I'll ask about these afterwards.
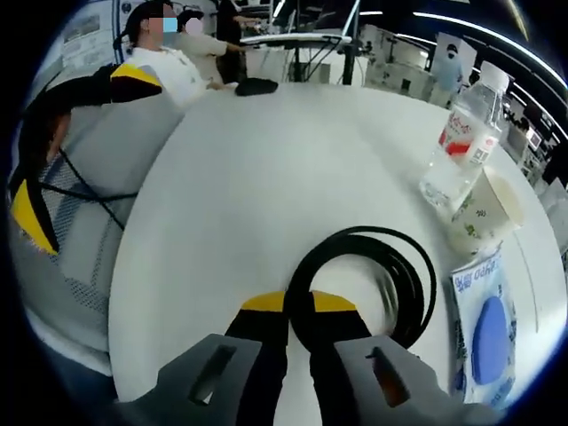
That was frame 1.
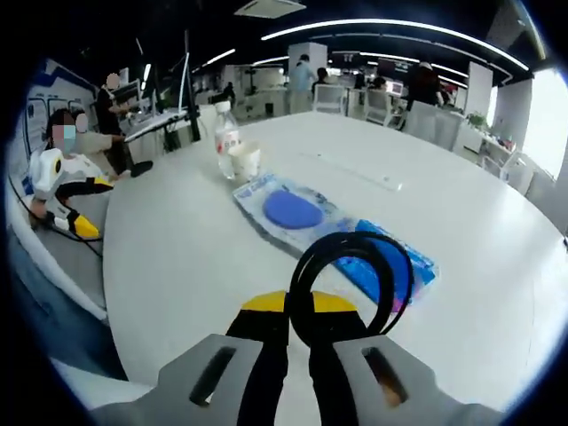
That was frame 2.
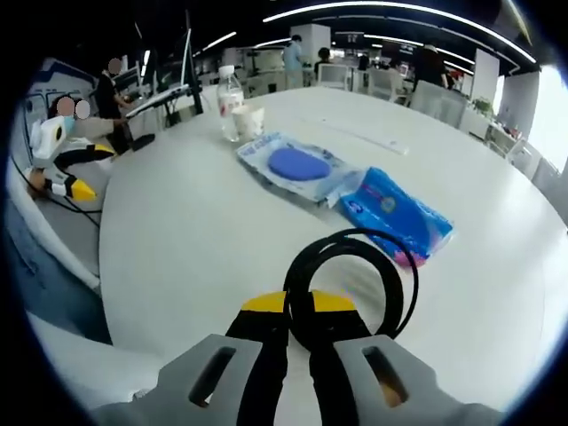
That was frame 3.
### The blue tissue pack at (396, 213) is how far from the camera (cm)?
around 20.1 centimetres

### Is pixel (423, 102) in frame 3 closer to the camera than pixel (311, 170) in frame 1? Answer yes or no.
no

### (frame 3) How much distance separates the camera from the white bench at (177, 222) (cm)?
around 22.3 centimetres

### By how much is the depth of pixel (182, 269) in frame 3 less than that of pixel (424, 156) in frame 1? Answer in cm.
7.3 centimetres

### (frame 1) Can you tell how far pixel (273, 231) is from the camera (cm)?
around 15.6 centimetres

